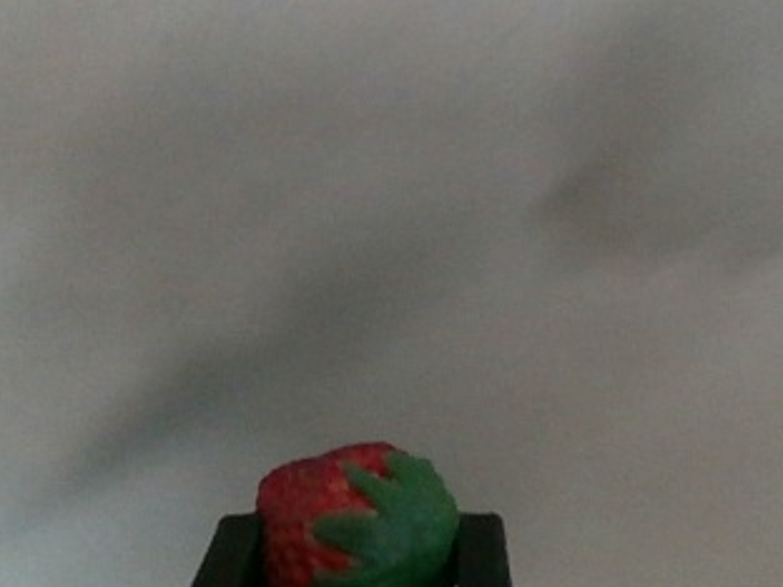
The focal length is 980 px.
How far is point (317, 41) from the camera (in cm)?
22.4
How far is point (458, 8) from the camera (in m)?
0.216
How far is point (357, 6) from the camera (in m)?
0.219
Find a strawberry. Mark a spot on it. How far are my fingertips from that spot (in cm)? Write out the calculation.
Where the fingertips would meet: pixel (361, 565), depth ≈ 16.4 cm
Strawberry: pixel (360, 520), depth ≈ 14.3 cm
Forward = object depth - fingertip depth = 14.3 - 16.4 = -2.1 cm
Right of the fingertips ≈ 0.1 cm
Down from the fingertips ≈ -1.4 cm
Straight-line distance = √(forward² + right² + down²) = √((-2.1)² + 0.1² + (-1.4)²) = 2.5 cm
